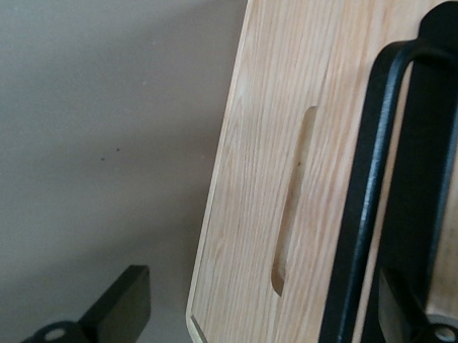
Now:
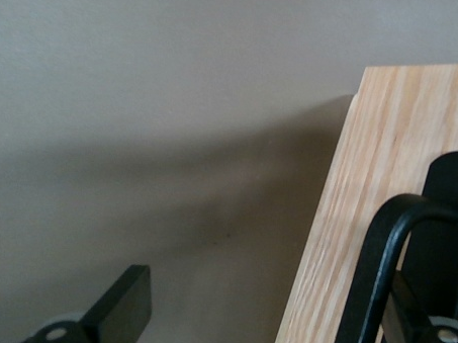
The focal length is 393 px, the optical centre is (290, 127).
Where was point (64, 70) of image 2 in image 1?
out of view
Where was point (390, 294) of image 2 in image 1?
on the gripper
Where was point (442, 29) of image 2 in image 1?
out of view
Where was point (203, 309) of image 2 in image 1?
[98, 233]
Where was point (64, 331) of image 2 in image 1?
on the gripper
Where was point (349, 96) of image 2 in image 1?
out of view
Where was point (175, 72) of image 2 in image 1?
out of view
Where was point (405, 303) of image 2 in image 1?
on the gripper
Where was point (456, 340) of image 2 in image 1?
on the gripper
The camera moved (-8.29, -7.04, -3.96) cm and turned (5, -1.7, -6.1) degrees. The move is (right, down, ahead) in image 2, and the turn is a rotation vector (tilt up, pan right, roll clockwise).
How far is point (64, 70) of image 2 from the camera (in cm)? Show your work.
Match in image 1: out of view, so can't triangulate
Estimated depth ≈ 30.0 cm
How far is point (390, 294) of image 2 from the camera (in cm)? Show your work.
Match in image 1: it moves with the camera, so can't triangulate
Estimated depth ≈ 13.1 cm
